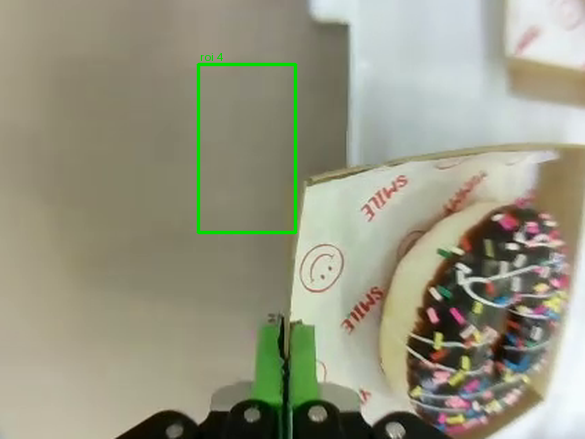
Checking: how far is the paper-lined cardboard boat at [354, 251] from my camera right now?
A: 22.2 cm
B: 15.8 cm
B
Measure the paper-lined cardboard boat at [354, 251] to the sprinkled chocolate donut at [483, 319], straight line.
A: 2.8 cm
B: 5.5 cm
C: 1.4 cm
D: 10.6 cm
B
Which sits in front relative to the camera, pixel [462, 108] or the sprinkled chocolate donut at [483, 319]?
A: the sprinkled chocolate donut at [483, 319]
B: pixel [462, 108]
A
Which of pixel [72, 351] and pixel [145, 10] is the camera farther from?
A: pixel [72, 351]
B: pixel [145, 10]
A
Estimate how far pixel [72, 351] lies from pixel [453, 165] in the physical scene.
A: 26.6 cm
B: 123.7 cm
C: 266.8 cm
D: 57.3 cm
A
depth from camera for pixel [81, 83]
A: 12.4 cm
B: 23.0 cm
B
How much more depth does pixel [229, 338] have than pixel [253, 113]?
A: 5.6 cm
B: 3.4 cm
A
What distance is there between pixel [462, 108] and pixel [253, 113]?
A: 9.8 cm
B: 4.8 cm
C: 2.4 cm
A
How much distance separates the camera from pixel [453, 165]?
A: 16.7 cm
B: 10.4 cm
A
